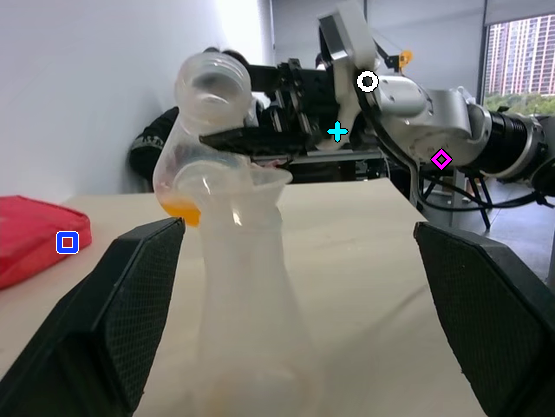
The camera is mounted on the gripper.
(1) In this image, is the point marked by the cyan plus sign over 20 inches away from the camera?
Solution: no
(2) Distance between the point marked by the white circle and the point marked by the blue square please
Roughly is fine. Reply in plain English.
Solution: Going straight from the point marked by the white circle to the point marked by the blue square covers 18 inches.
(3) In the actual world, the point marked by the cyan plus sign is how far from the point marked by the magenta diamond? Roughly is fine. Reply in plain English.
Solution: Taking depth into account, the point marked by the cyan plus sign and the point marked by the magenta diamond are 5 inches apart.
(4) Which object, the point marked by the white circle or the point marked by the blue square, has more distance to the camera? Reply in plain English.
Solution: For the point marked by the white circle versus the point marked by the blue square, the deeper object is the point marked by the blue square.
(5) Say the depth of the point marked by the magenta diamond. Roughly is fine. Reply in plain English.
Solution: The z-distance from the camera to the point marked by the magenta diamond is 12 inches.
